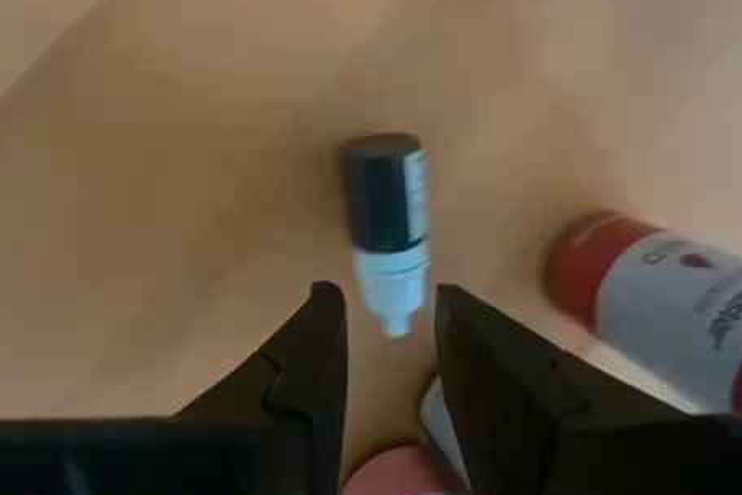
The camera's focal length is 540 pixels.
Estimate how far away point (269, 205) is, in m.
0.123
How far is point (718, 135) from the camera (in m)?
0.161
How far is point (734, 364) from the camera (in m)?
0.102
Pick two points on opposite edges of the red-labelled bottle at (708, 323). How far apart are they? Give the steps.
Actual span ≈ 3.2 cm
Opposite edges: (685, 392), (733, 254)
Span in pixels = √((733 − 685)² + (392 − 254)²) = 146 px
